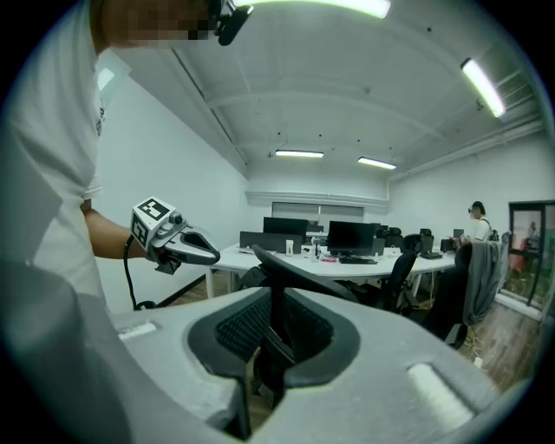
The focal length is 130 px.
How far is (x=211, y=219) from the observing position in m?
2.528

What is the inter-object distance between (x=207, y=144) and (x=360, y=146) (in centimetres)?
410.2

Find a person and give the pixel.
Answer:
[480, 219]

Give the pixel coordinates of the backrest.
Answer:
[300,277]

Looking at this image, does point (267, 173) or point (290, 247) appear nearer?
point (290, 247)

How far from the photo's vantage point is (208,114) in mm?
2135

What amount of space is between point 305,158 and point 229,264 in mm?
4565

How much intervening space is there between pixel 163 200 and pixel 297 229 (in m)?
1.907

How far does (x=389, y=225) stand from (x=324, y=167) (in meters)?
3.336

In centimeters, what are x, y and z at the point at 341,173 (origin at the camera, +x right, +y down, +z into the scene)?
(228.6, -180.9, 437.0)

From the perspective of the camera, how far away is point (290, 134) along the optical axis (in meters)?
3.262

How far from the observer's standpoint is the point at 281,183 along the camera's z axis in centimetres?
469.1

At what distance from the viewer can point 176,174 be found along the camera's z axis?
155.9 cm

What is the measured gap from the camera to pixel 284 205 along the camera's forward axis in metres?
5.145

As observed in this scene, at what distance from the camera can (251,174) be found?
4808 millimetres

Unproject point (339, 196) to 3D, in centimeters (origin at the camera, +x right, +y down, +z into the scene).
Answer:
(209.5, -92.2, 424.0)

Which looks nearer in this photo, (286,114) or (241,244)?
(241,244)

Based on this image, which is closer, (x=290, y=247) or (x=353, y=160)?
(x=290, y=247)

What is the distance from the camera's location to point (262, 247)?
177.1 centimetres
